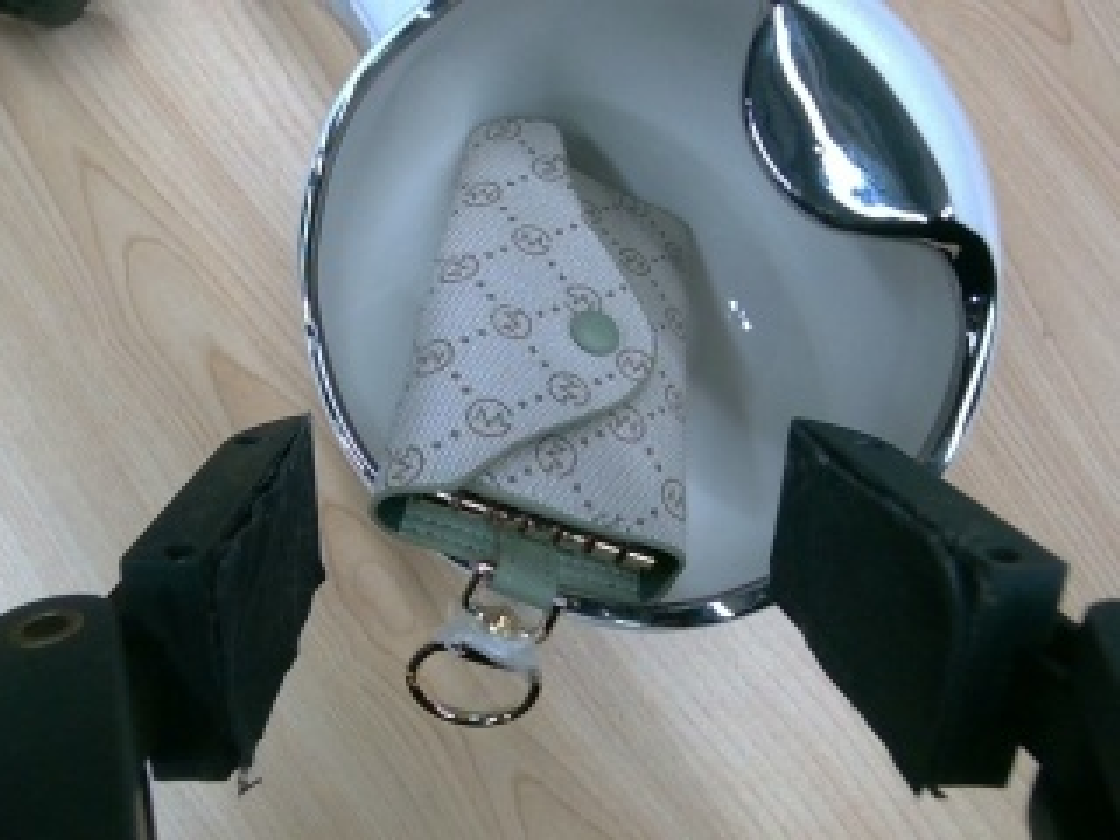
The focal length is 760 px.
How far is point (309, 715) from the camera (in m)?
0.220
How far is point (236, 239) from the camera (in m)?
0.228
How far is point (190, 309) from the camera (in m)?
0.227
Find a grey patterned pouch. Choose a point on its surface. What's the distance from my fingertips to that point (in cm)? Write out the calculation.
Where the fingertips would meet: at (541, 463), depth: about 11.2 cm
Grey patterned pouch: at (530, 474), depth: about 14.3 cm
Ahead = object depth - fingertip depth = 14.3 - 11.2 = 3.1 cm
Right of the fingertips: about 0.0 cm
Down from the fingertips: about 0.4 cm
Straight-line distance = sqrt(ahead^2 + right^2 + down^2) = sqrt(3.1^2 + 0.0^2 + 0.4^2) = 3.1 cm
